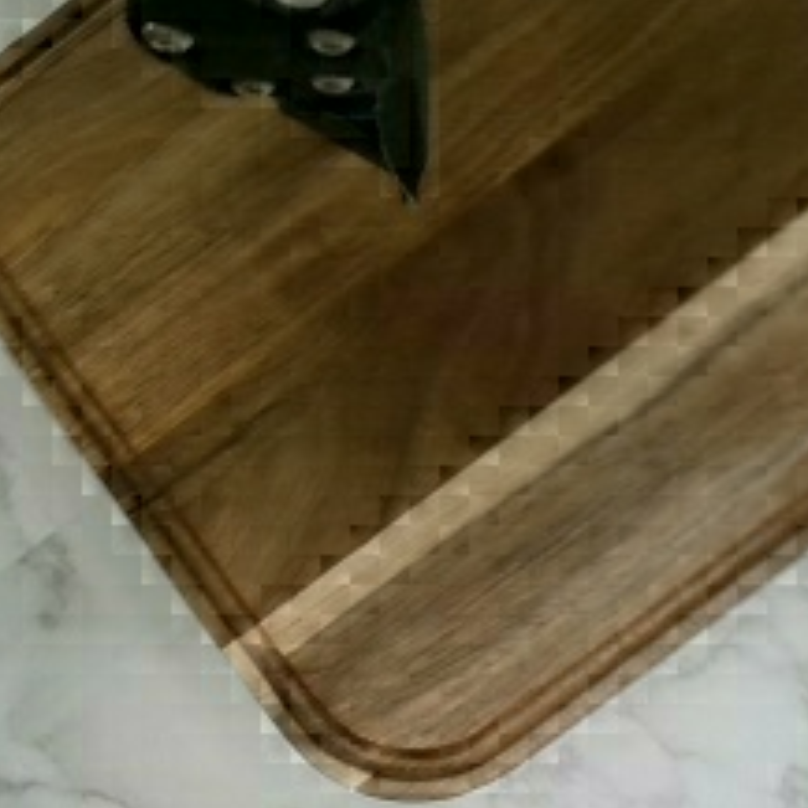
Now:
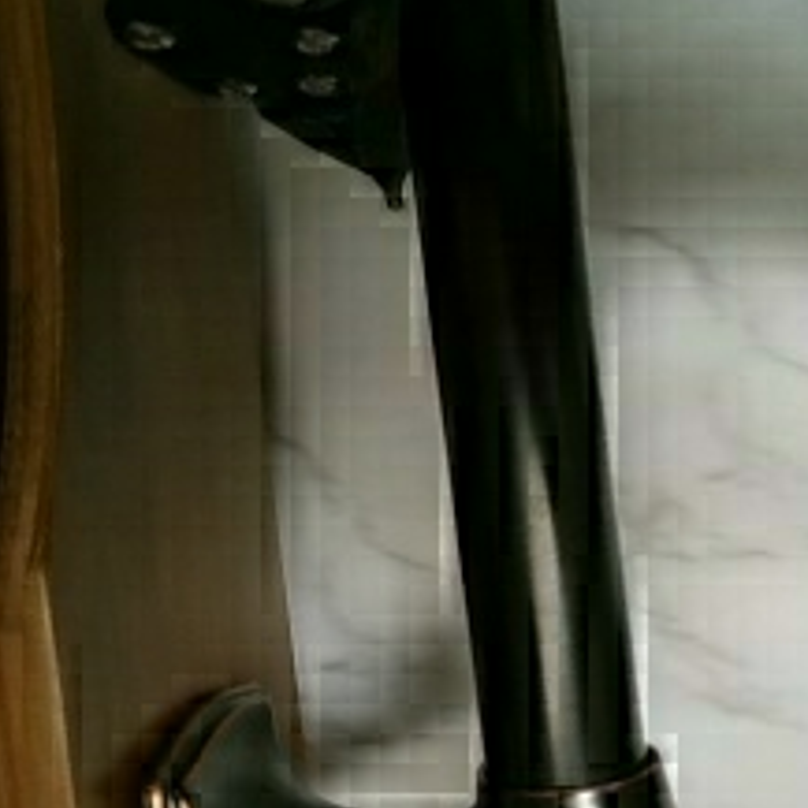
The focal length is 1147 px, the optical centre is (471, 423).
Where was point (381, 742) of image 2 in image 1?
out of view
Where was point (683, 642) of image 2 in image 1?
out of view
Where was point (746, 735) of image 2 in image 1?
out of view
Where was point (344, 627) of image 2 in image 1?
out of view
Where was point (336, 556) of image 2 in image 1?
out of view
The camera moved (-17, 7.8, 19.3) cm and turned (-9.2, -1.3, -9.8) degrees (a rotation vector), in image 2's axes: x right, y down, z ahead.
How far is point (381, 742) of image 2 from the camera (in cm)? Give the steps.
In image 1: out of view, so can't triangulate
Estimated depth ≈ 23.2 cm
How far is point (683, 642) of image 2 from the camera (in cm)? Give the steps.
In image 1: out of view, so can't triangulate
Estimated depth ≈ 22.6 cm
